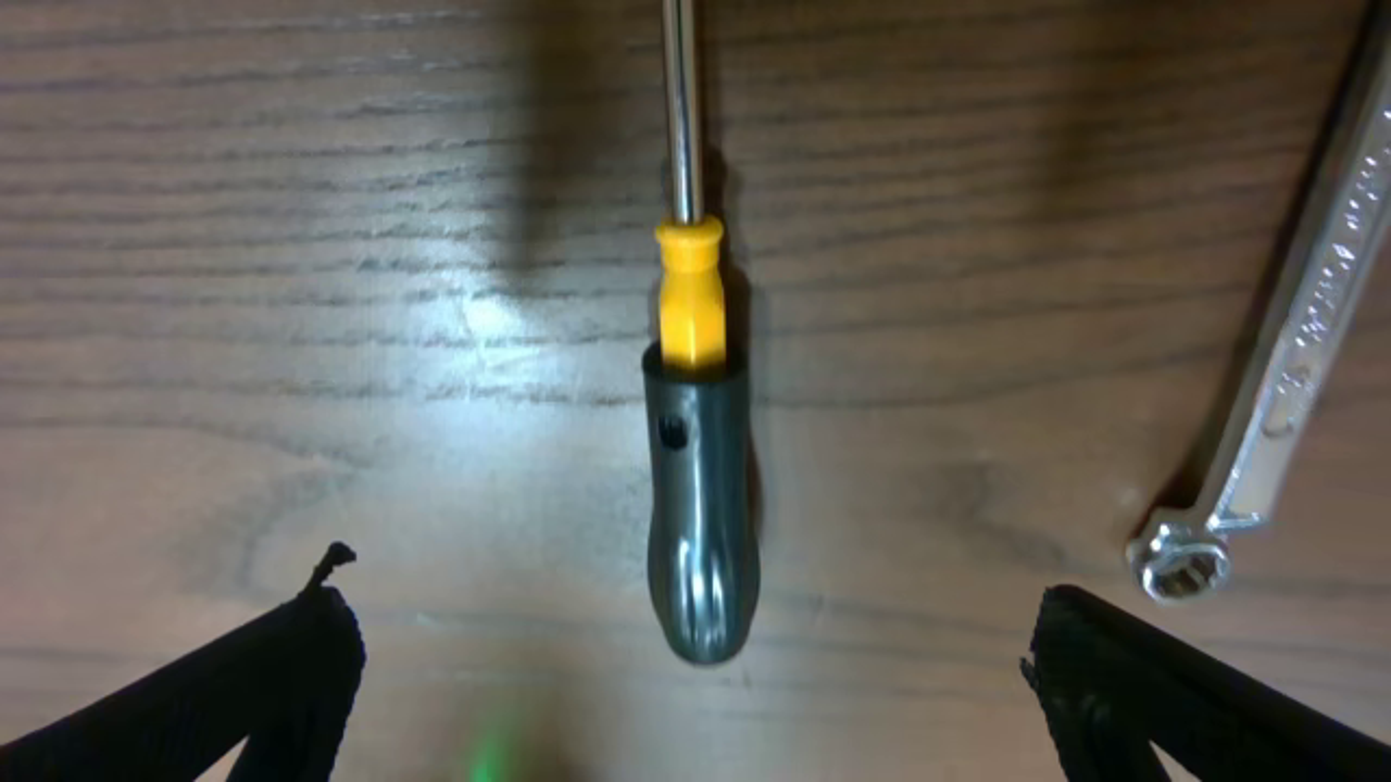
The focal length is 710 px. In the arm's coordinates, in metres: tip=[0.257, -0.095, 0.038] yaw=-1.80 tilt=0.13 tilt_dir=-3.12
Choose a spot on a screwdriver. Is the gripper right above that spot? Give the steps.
Screwdriver: at (703, 546)
Spot straight below the gripper: (682, 479)
Error right in the picture ≈ 0.004 m
Error up in the picture ≈ -0.016 m
Picture right, in the arm's axes = (cos(yaw), sin(yaw)) = (cos(-1.80), sin(-1.80)) = (-0.227, -0.974)
Picture up, in the arm's axes = (-sin(yaw), cos(yaw)) = (0.974, -0.227)
Move = error right × picture right + error up × picture up = 0.004 × (-0.227, -0.974) + (-0.016) × (0.974, -0.227) = (-0.016, 0.000) m
Target = tip + move = (0.257, -0.095) + (-0.016, 0.000) = (0.241, -0.095) m
Distance to move = √((-0.016)² + 0.000²) = 0.016 m
Lined up (within 0.02 m)? 0.016 < 0.02, so yes
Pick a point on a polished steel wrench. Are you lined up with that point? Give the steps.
Polished steel wrench: at (1181, 557)
Spot straight below the gripper: (682, 479)
Error right in the picture ≈ 0.107 m
Error up in the picture ≈ -0.030 m
Picture right, in the arm's axes = (cos(yaw), sin(yaw)) = (cos(-1.80), sin(-1.80)) = (-0.227, -0.974)
Picture up, in the arm's axes = (-sin(yaw), cos(yaw)) = (0.974, -0.227)
Move = error right × picture right + error up × picture up = 0.107 × (-0.227, -0.974) + (-0.030) × (0.974, -0.227) = (-0.054, -0.097) m
Target = tip + move = (0.257, -0.095) + (-0.054, -0.097) = (0.203, -0.192) m
Distance to move = √((-0.054)² + (-0.097)²) = 0.111 m
Lined up (within 0.02 m)? 0.111 ≥ 0.02, so no
